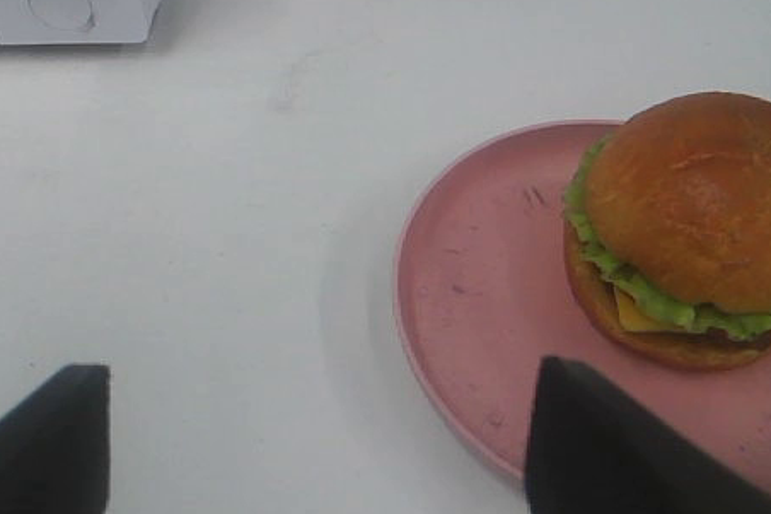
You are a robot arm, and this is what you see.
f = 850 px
### How far off are the gripper fingertips from the burger at column 715, row 226? A rough figure will do.
0.25 meters

### Robot, is the pink plate at column 490, row 287 under 0.71 meters from your finger tips?
Yes

